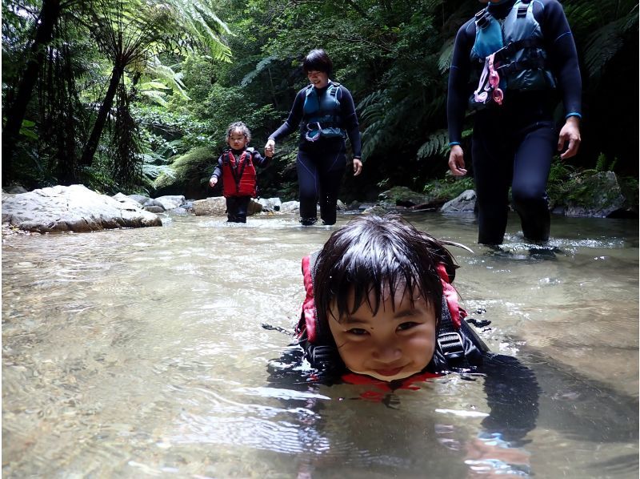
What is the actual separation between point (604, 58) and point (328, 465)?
7322 millimetres

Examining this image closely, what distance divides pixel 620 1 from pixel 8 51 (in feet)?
27.1

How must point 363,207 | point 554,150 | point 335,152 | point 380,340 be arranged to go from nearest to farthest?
point 380,340 → point 554,150 → point 335,152 → point 363,207

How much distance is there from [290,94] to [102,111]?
10252 mm

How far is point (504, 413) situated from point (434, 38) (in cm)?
1160

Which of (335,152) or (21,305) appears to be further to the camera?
(335,152)

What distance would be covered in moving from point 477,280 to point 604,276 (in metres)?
0.61

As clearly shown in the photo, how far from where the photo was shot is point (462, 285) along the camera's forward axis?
2436 mm

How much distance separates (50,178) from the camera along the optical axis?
8.34 meters

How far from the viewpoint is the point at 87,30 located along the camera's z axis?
9.19 m

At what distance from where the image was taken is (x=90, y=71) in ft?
31.8

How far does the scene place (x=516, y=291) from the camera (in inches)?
90.0

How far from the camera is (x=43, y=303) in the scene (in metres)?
1.99

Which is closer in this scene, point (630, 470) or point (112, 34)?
point (630, 470)

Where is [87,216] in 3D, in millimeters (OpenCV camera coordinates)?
(-2527, -248, 5625)

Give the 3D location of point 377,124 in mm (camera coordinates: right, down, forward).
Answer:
(1339, -2688, 12109)

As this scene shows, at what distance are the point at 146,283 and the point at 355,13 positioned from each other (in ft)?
40.7

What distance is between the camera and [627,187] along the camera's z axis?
6.91 metres

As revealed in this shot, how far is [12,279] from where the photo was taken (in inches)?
96.5

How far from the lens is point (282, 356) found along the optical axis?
59.3 inches

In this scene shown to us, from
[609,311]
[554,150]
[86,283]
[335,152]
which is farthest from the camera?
[335,152]

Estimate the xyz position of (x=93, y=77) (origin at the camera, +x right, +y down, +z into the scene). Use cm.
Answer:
(-433, -310, 988)

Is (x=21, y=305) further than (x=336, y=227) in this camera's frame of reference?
No
